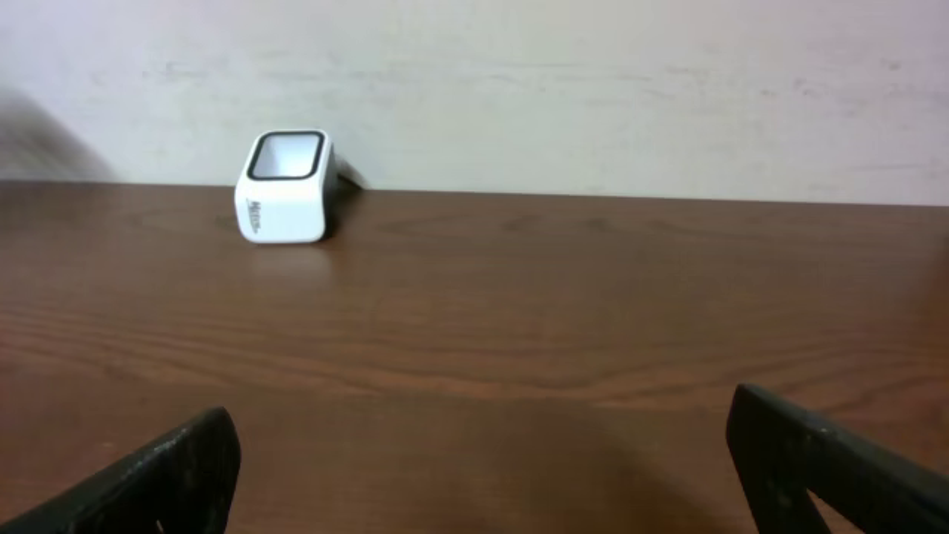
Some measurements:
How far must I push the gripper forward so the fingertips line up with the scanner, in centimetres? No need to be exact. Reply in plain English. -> In the gripper's forward direction, the gap from the tips to the scanner measures 37 cm.
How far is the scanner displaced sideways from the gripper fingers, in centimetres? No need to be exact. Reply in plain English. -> The arm's lateral step to align the jaws with the scanner is 18 cm left.
